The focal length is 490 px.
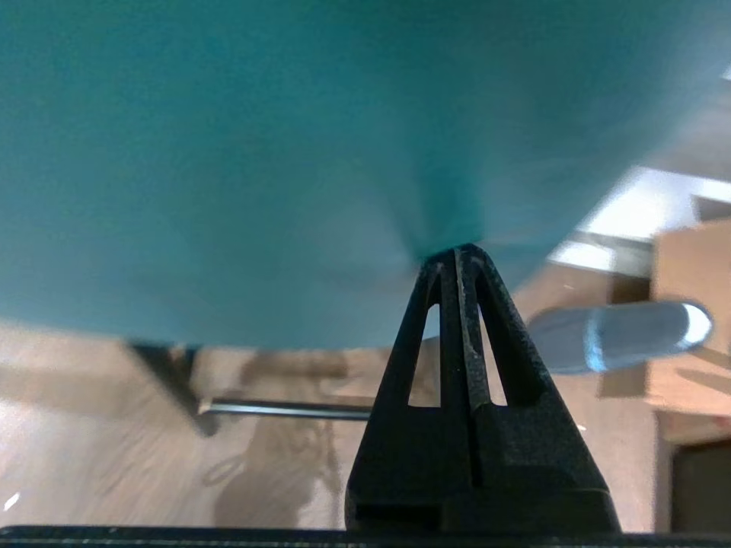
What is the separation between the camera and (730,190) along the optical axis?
83.1cm

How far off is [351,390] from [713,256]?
608mm

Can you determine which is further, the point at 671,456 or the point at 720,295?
the point at 671,456

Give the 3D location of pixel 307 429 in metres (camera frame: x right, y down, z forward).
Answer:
(-0.093, 0.256, 0.822)

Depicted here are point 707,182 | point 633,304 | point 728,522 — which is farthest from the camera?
point 707,182

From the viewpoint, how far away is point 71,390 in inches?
34.56

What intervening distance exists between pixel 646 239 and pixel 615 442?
0.349 meters

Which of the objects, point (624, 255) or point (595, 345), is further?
point (624, 255)

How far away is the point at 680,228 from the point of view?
801 millimetres

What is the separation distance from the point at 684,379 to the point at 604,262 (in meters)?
0.324

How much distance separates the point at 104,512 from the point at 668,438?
2.992 feet

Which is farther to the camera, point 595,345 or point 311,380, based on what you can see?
point 311,380

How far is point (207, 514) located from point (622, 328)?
69.8 centimetres

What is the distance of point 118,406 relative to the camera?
0.861 m

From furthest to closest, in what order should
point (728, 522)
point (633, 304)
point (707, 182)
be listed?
point (707, 182)
point (633, 304)
point (728, 522)

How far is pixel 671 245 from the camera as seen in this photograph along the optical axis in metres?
0.753

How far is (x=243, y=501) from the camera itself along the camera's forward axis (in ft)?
2.584

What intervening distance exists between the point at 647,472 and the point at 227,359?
2.388 ft

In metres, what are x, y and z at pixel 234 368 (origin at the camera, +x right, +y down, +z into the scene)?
(-0.222, 0.163, 0.872)

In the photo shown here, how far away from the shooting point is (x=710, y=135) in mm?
887

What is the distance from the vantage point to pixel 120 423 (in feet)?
2.786

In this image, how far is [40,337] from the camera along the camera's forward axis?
3.006ft

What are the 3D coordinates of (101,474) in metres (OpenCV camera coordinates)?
(-0.414, 0.318, 0.821)
